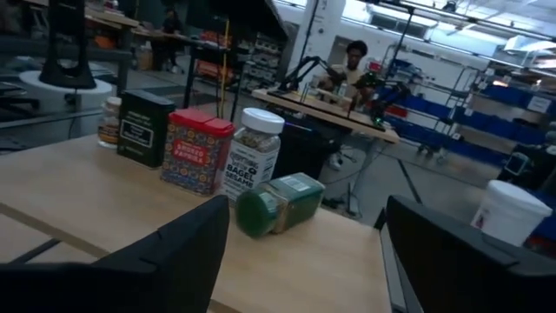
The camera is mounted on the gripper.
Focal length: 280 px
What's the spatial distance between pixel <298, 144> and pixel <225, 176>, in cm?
The direct distance between pixel <298, 144> and pixel <225, 176> works out to 174.7 cm.
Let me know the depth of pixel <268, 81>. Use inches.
The distance from the camera to pixel <268, 81> is 201.6 in.
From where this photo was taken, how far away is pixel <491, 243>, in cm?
Relative to the camera, pixel <491, 243> sits at a depth of 6.6 cm.
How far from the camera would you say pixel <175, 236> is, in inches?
The distance between the lens and pixel <175, 236> is 2.8 in.
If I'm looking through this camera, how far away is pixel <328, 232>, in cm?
From the viewpoint of this photo, pixel <328, 232> is 32.3 cm away.
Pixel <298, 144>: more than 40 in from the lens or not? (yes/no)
yes
